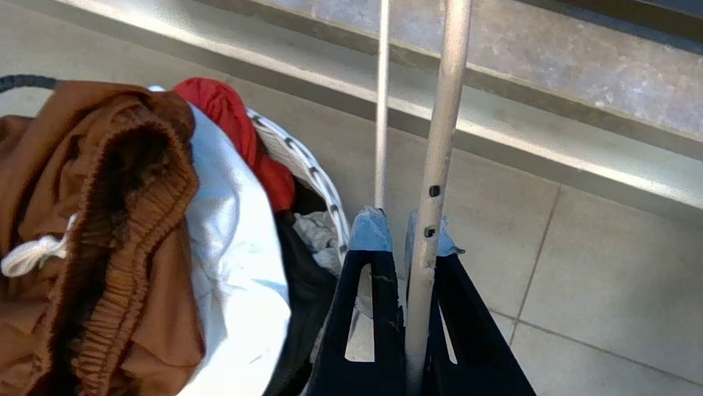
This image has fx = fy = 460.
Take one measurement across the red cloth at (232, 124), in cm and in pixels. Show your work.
Actual size ≈ 15.5 cm
Endpoints: (193, 77), (293, 199)
Size in pixels = √((293 - 193)² + (199 - 77)²) = 158 px
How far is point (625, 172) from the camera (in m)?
0.641
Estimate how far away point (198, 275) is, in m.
0.393
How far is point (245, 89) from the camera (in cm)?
80.3
